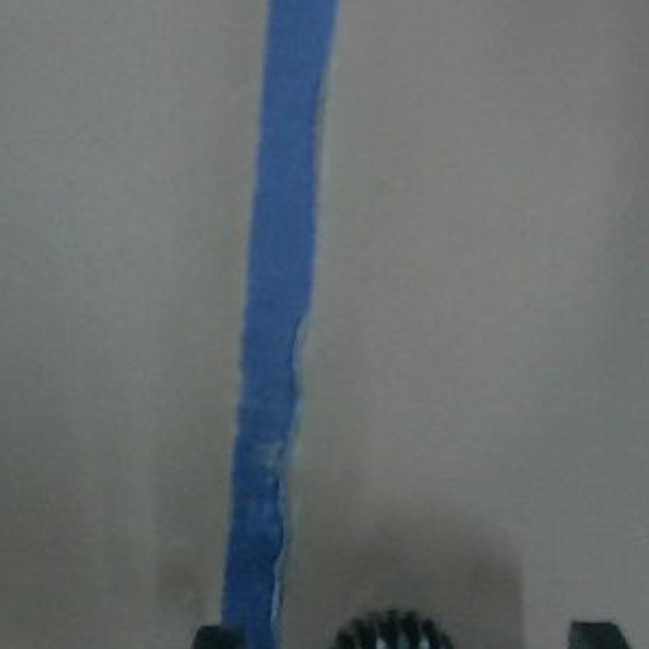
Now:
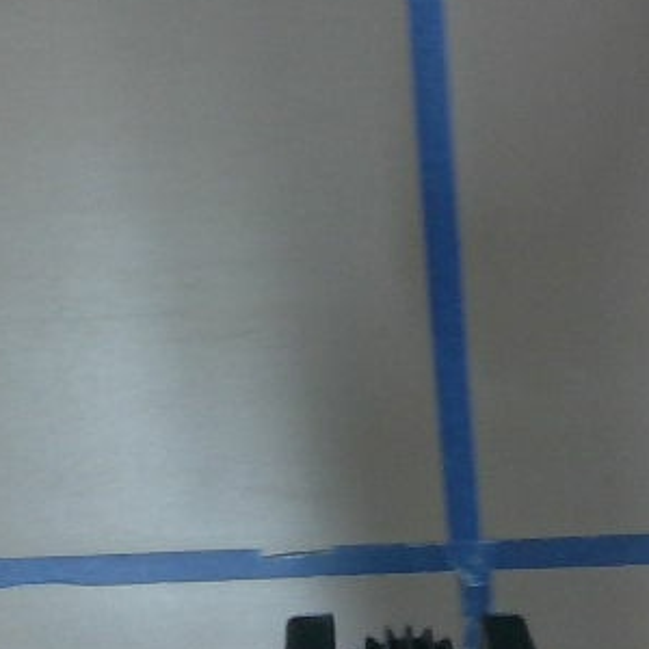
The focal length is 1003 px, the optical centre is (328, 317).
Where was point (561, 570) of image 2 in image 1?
out of view
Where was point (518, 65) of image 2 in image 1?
out of view
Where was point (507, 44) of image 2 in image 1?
out of view
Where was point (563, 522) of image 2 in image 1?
out of view
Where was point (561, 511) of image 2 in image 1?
out of view
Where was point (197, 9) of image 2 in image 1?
out of view
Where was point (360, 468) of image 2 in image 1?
out of view
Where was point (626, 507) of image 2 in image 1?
out of view
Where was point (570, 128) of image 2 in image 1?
out of view
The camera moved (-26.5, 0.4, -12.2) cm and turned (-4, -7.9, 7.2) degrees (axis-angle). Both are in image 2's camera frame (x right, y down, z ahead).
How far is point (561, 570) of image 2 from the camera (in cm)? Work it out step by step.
Same point in image 1: out of view, so can't triangulate
Depth ≈ 30.4 cm
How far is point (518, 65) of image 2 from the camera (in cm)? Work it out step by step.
Same point in image 1: out of view, so can't triangulate
Depth ≈ 27.6 cm
